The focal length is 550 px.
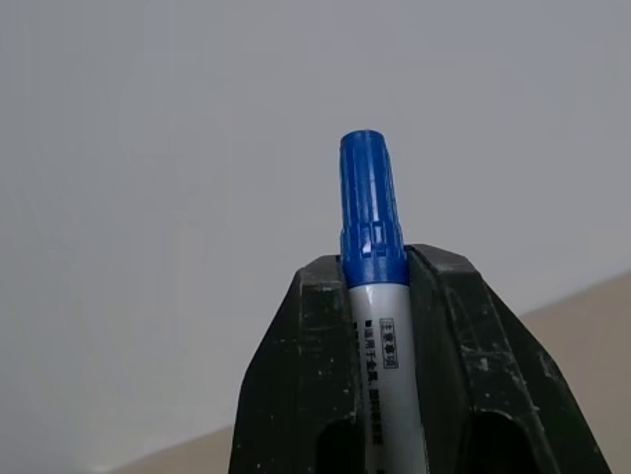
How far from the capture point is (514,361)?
2.57 inches

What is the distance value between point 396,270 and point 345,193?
20mm

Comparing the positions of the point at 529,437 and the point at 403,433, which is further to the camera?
the point at 403,433

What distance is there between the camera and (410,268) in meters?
0.095

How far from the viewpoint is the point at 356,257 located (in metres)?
0.097

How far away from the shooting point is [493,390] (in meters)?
0.062

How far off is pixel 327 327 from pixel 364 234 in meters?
0.031

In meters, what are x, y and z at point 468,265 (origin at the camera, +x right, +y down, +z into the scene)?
(0.023, 0.004, 0.084)

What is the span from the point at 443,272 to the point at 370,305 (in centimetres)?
1.5

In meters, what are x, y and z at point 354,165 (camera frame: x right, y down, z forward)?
(0.008, -0.014, 0.108)

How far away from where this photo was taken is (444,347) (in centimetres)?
7.0

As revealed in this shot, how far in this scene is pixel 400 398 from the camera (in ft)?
0.273

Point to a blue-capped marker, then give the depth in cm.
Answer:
(374,291), 9.2 cm

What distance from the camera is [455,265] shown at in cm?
8.4

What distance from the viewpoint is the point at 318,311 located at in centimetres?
7.4

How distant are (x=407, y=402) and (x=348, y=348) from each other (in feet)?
0.070
